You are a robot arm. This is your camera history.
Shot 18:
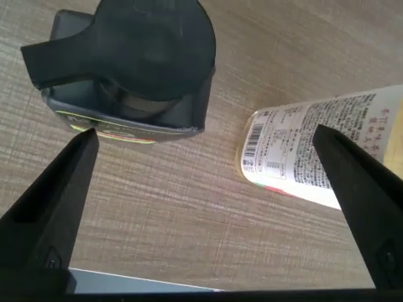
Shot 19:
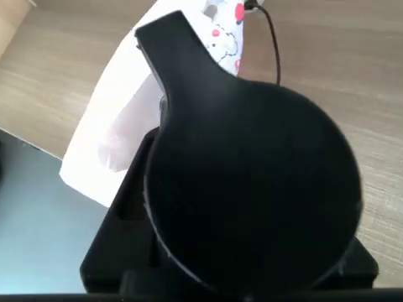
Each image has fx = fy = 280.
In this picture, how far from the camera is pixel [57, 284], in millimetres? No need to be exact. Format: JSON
{"result_mm": 1214}

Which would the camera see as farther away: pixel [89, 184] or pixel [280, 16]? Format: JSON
{"result": "pixel [280, 16]"}

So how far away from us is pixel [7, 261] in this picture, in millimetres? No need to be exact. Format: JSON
{"result_mm": 1340}

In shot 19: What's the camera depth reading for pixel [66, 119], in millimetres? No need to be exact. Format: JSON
{"result_mm": 549}

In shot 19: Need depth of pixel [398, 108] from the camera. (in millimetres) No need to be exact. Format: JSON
{"result_mm": 363}

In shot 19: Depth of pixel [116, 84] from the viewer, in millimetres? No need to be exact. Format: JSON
{"result_mm": 389}

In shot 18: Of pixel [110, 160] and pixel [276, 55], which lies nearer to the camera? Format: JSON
{"result": "pixel [110, 160]"}

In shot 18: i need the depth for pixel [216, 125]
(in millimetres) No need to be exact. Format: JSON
{"result_mm": 221}

